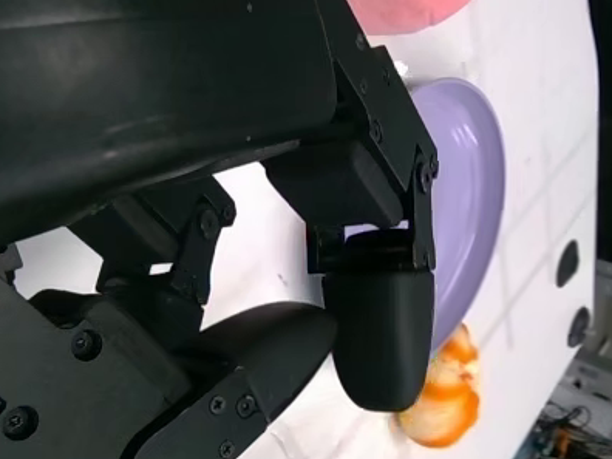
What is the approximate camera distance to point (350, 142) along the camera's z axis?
12.5 cm

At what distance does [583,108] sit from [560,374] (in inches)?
14.98

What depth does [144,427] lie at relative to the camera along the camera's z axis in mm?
88

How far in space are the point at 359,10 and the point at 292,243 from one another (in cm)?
13.3

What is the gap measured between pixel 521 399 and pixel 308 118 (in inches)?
28.20

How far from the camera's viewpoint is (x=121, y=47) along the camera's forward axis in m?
0.066

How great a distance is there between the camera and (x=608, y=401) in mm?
2662

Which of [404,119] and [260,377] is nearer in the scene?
[260,377]

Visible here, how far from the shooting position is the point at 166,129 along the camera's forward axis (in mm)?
71

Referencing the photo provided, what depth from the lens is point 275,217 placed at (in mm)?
330

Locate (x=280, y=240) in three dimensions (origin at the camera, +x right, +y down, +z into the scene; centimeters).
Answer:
(-1.3, 0.6, 33.7)

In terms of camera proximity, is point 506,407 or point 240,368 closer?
point 240,368

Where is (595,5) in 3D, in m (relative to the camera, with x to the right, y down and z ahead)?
(0.393, -0.304, 0.830)

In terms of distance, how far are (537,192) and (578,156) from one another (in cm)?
9.8

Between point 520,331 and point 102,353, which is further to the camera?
point 520,331

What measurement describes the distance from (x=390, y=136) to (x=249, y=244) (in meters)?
0.199

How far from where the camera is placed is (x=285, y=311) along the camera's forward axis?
0.123 meters

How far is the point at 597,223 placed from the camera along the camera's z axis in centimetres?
103.6

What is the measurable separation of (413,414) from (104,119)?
0.446 m

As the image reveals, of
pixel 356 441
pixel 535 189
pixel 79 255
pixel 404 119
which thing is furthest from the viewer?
pixel 535 189

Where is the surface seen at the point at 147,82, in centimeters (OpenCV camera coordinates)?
(-1.7, -1.6, 6.9)

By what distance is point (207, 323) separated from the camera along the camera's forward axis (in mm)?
315

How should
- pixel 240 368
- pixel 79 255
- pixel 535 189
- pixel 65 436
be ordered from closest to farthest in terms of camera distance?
pixel 65 436 → pixel 240 368 → pixel 79 255 → pixel 535 189
